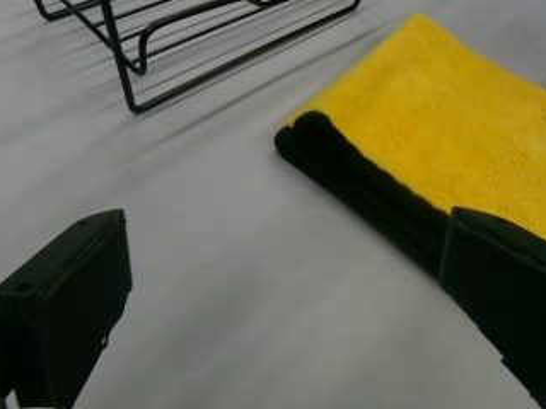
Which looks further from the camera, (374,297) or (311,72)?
(311,72)

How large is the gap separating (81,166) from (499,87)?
0.247 m

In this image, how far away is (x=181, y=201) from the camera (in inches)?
6.99

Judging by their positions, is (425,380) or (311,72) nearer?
(425,380)

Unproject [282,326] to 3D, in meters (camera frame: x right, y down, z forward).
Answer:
(0.004, 0.051, 0.154)

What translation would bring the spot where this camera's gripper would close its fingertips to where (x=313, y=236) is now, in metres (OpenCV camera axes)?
(0.017, 0.008, 0.065)

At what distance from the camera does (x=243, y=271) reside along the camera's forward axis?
16.4 cm

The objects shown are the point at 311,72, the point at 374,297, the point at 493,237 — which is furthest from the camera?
the point at 311,72

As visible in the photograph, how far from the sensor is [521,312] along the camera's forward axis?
7.4cm

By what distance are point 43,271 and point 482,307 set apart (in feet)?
0.294

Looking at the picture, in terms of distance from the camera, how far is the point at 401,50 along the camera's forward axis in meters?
0.230

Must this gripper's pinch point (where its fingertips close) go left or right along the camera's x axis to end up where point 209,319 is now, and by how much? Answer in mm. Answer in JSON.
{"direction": "left", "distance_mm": 28}

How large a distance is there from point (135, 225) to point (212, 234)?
0.117 feet

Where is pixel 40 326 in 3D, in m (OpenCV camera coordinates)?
(-0.039, 0.020, 0.058)

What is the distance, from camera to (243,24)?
260 millimetres

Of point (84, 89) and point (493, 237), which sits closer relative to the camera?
point (493, 237)

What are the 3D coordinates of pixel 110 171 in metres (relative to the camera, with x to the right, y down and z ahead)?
(-0.082, -0.017, 0.180)

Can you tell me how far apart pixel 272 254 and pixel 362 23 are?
0.207m

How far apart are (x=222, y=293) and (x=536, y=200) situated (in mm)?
165

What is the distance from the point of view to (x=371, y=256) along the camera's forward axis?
0.584 feet

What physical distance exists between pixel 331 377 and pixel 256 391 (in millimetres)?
30

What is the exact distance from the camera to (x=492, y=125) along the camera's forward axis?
8.63 inches

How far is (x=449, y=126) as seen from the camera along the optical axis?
21.2cm

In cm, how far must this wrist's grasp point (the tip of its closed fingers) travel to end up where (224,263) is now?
5.9

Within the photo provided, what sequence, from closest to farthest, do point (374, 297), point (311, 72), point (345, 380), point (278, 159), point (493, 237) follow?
point (493, 237)
point (345, 380)
point (374, 297)
point (278, 159)
point (311, 72)

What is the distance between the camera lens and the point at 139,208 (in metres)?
0.172

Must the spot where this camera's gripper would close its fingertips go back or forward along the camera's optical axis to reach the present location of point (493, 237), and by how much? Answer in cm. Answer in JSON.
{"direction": "back", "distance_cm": 3.4}
